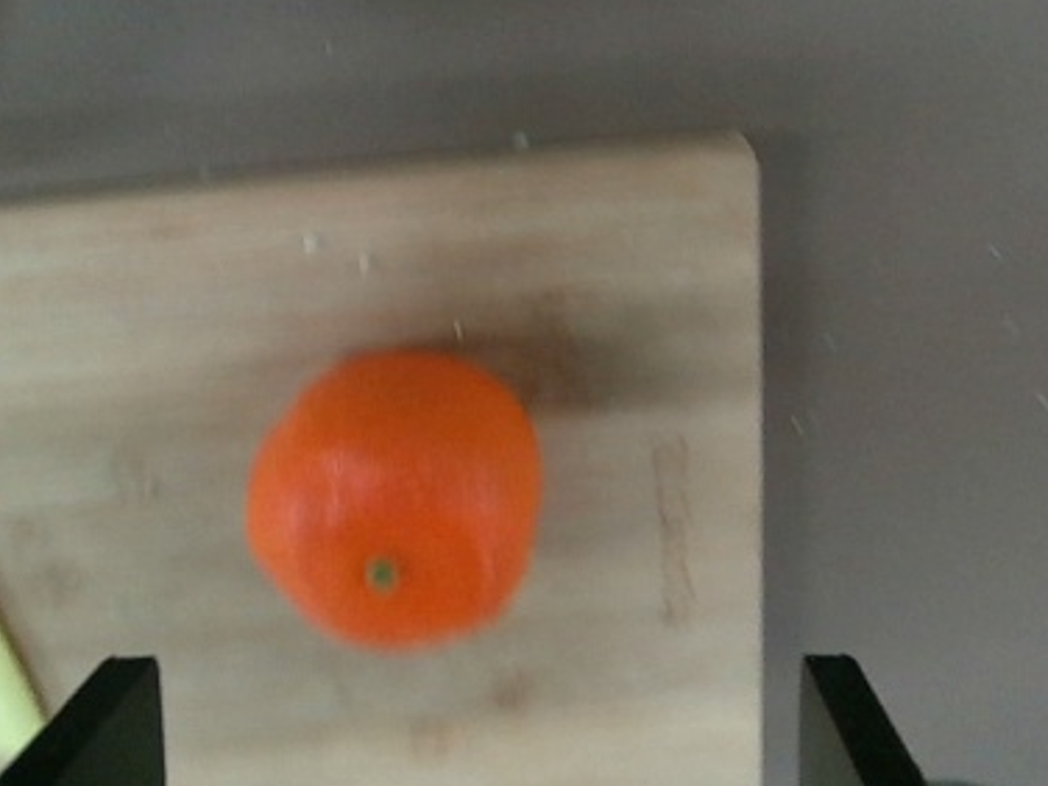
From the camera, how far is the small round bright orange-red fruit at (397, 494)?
About 9.6 in.
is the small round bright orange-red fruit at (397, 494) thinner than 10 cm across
Yes.
